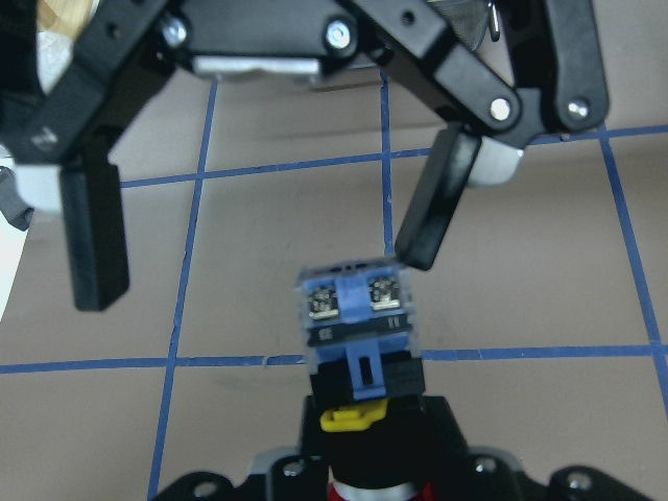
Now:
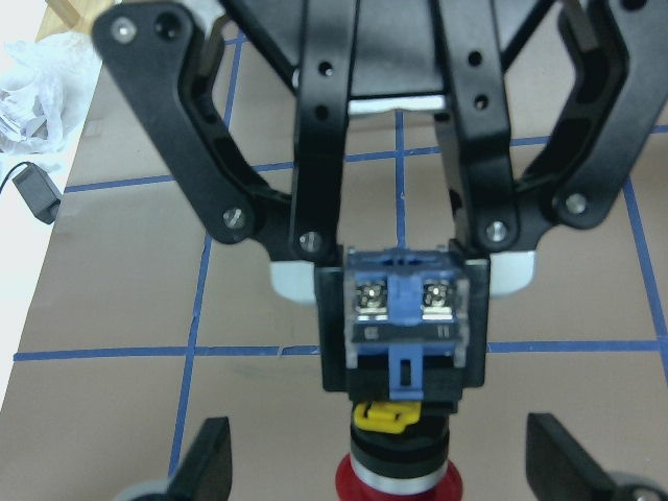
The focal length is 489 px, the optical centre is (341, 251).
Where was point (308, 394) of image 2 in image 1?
[294, 405]
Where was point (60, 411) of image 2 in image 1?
[34, 427]
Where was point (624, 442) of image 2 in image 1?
[619, 450]
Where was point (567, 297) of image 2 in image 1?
[558, 302]
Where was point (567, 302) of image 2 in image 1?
[558, 306]
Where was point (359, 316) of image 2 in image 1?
moved
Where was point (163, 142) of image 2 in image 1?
moved
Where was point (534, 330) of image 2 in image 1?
[526, 336]
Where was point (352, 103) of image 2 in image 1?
moved
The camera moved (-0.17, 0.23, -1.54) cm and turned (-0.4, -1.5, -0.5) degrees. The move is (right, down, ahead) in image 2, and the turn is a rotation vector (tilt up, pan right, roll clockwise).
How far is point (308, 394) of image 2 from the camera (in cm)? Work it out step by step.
Same point in image 1: (294, 405)
Lens distortion: small
Corrected for the turn = (294, 405) rotated by (0.4, 1.5, 0.5) degrees = (306, 401)
Disparity in y = 401 - 394 = 7 px, too small to triangulate
Depth by eye ≈ 48.2 cm
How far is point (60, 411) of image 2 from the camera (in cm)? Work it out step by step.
Same point in image 1: (34, 427)
Lens distortion: small
Corrected for the turn = (34, 427) rotated by (0.4, 1.5, 0.5) degrees = (51, 418)
Disparity in x = 51 - 60 = -9 px, too small to triangulate
Depth by eye ≈ 53.1 cm
